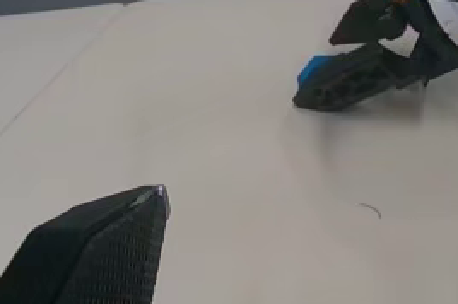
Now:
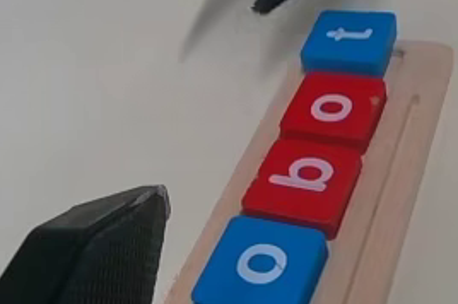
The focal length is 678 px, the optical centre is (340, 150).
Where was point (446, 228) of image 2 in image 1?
out of view
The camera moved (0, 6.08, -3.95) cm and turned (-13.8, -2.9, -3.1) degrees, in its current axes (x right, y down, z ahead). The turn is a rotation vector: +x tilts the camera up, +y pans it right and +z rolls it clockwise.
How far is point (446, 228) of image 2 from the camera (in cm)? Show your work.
Match in image 1: out of view, so can't triangulate
Depth ≈ 21.6 cm
